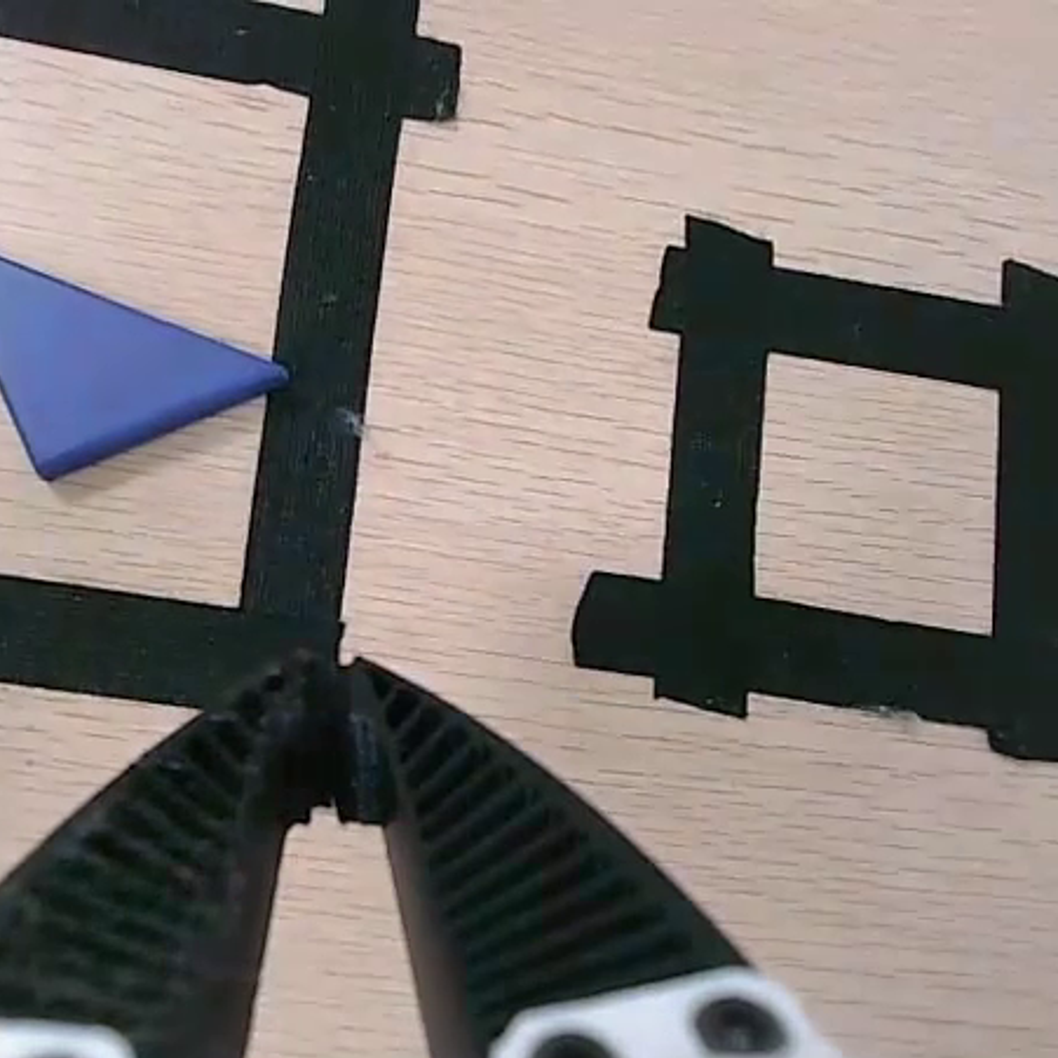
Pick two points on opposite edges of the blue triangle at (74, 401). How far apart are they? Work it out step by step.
True size: about 3.4 cm
Edge pixels: (44, 480), (114, 300)
Apparent size = sqrt((114 - 44)^2 + (480 - 300)^2) = 193 px
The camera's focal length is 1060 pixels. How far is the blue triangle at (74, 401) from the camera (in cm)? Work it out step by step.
Distance = focal length * true size / apparent size = 1060 * 3.4 / 193 = 18.7 cm
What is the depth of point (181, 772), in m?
0.108
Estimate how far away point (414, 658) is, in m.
0.195
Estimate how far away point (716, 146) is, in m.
0.221
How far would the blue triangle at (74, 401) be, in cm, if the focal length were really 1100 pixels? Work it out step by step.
Distance = focal length * true size / apparent size = 1100 * 3.4 / 193 = 19.4 cm
